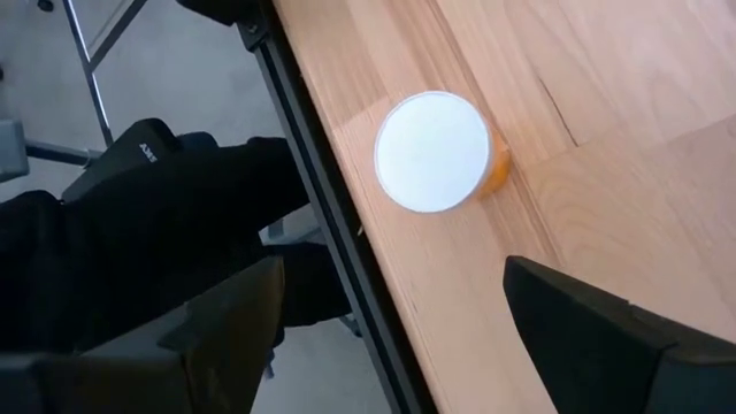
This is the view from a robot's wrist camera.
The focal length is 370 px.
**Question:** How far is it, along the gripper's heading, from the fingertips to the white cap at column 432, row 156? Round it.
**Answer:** 0.04 m

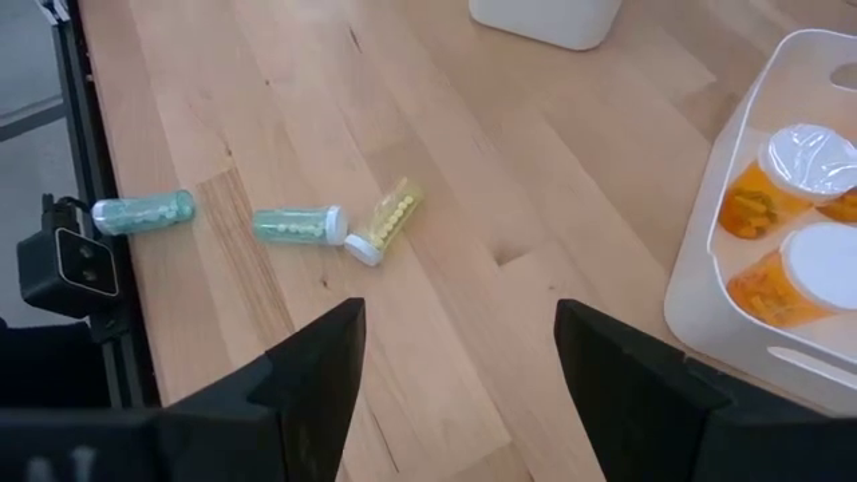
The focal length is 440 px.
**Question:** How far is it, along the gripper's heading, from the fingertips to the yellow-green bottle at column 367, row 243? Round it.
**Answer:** 0.17 m

